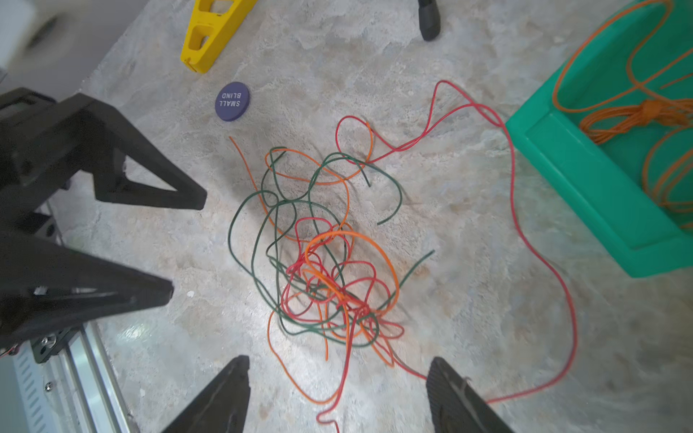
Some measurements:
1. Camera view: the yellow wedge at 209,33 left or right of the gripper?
I'm going with left.
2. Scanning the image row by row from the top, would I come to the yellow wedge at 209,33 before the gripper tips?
Yes.
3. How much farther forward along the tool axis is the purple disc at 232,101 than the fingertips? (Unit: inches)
Approx. 10.9in.
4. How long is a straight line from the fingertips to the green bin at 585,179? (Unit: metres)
The green bin at 585,179 is 0.186m away.
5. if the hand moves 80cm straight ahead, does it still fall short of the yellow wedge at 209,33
no
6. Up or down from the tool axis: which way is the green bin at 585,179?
Move up.
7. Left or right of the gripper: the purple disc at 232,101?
It's left for the purple disc at 232,101.
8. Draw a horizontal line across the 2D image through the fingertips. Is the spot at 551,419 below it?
Yes.
